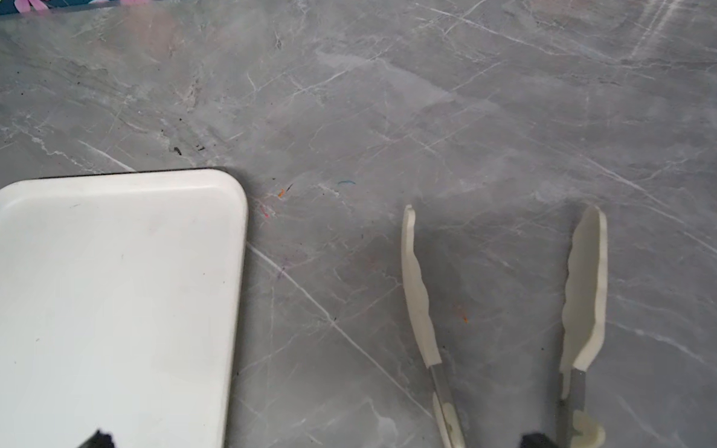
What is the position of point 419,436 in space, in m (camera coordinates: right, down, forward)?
(0.032, 0.110, 0.230)

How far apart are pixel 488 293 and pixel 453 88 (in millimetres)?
162

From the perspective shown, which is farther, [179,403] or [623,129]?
[623,129]

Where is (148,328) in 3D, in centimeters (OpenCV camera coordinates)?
(-13.8, 6.5, 25.4)

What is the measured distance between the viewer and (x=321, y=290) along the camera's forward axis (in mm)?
267

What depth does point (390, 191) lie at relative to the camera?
0.299 metres

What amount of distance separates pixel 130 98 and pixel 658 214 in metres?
0.419

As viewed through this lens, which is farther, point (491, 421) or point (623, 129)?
point (623, 129)

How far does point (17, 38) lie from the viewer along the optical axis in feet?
1.310

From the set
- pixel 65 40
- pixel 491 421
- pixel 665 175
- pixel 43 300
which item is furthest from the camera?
pixel 65 40

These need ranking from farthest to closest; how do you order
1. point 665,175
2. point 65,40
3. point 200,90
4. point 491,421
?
point 65,40 → point 200,90 → point 665,175 → point 491,421

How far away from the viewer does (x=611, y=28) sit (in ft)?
1.183

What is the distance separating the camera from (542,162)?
1.004 feet

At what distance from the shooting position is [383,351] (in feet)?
0.820

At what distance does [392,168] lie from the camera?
1.010 feet

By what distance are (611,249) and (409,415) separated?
6.32 inches

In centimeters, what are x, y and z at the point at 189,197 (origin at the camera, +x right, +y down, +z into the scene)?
(-12.8, -1.9, 29.8)

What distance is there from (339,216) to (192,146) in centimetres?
14.0

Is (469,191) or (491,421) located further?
(469,191)

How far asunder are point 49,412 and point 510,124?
0.364 meters

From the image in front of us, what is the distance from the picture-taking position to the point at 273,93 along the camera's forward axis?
347 mm

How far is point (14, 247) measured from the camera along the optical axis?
0.284 m

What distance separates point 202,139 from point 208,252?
10.2 centimetres
